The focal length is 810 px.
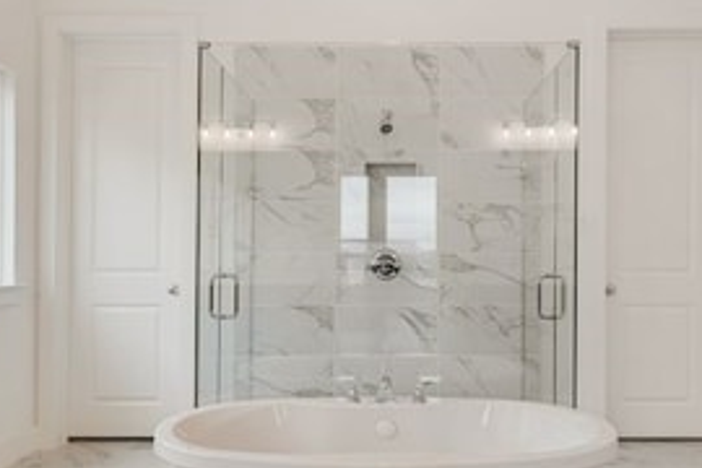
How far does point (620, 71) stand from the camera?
3967 mm

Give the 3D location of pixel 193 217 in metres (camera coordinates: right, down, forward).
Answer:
(-0.75, -0.08, 3.91)

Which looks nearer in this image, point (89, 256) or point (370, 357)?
point (370, 357)

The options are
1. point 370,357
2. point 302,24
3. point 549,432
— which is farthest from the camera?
point 302,24

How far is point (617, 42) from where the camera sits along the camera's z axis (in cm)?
396

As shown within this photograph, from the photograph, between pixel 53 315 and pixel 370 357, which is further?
pixel 53 315

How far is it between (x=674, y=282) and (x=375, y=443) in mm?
2000

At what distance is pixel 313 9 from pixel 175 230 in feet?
4.09

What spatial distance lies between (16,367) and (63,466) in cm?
52

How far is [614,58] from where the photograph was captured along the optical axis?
3.97m

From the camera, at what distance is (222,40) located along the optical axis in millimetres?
3908

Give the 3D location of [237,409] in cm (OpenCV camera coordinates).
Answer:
(-35, 55, 254)

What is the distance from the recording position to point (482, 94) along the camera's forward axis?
3365 mm

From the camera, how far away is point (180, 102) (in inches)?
157

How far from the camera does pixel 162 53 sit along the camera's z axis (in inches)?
159

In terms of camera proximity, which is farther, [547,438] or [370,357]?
[370,357]

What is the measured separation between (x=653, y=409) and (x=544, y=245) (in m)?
1.14

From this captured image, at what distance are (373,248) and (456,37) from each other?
1205mm

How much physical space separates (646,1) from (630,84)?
1.28 ft

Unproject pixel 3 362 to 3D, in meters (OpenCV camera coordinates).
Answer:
(-1.53, 0.57, 3.61)

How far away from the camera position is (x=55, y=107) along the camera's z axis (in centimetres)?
394

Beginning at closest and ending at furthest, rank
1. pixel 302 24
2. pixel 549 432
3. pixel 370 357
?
1. pixel 549 432
2. pixel 370 357
3. pixel 302 24

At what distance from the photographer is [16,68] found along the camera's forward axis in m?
3.79
